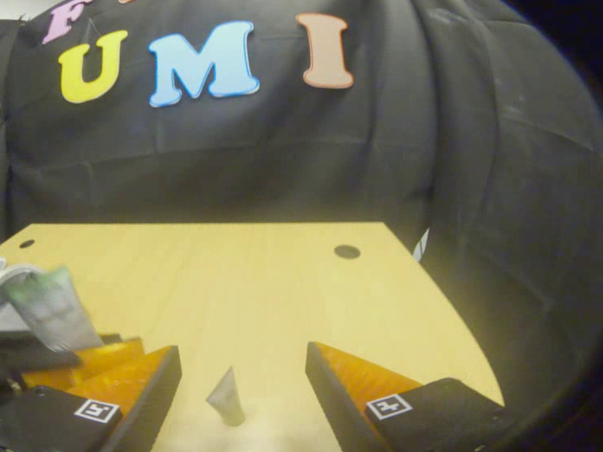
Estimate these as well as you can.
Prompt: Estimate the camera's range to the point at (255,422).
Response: 183 mm

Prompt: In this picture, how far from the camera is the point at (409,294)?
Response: 390 mm

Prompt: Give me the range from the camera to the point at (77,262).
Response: 387 mm

